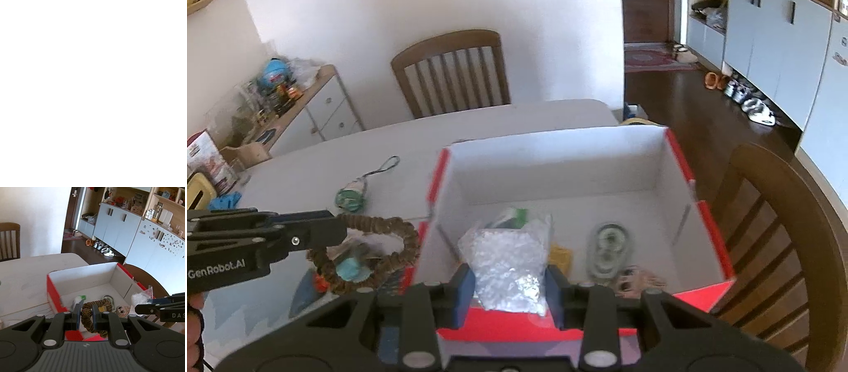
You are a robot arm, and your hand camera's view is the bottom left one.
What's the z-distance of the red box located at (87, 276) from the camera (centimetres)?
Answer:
approx. 43.9 centimetres
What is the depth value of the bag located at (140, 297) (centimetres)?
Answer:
approx. 22.2 centimetres
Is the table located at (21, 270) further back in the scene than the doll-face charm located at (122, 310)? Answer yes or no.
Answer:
yes
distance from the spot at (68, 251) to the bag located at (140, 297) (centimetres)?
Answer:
approx. 217.5 centimetres
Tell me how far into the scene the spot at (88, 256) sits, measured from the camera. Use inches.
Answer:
approx. 89.9 inches
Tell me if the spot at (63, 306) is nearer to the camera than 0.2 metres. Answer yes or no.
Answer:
no
